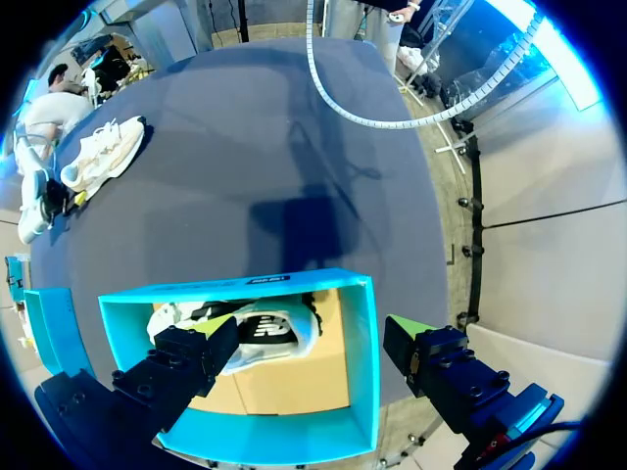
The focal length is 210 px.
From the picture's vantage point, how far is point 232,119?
0.35m

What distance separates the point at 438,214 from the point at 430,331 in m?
0.38

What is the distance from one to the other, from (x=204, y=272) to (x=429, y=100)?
6.813 ft

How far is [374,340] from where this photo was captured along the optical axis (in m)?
0.20

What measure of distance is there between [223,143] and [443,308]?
0.56m

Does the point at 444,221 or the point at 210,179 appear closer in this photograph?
the point at 210,179

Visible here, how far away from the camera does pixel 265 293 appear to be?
19.3cm

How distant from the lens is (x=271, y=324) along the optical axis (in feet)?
0.91

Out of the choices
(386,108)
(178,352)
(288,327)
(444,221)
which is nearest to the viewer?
(178,352)

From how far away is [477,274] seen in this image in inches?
45.85

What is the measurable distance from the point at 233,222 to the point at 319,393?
35.2 centimetres

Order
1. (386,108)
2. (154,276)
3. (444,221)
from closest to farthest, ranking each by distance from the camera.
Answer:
(154,276) → (386,108) → (444,221)

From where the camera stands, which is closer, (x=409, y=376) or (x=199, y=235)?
(x=409, y=376)

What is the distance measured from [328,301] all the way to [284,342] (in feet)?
0.34

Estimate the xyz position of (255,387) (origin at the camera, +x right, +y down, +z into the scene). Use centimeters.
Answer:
(-10.5, 27.4, 30.4)

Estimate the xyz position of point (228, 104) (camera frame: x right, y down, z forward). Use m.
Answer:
(-0.178, -0.290, 0.348)

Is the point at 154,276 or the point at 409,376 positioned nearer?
the point at 409,376

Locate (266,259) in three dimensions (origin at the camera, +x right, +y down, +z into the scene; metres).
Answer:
(-0.074, 0.033, 0.333)

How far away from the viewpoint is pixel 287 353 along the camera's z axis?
240mm

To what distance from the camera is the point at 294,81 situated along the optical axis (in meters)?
0.37

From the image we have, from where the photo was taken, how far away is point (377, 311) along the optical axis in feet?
1.13

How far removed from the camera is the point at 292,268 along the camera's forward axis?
0.34m

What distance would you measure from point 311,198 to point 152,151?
1.223ft
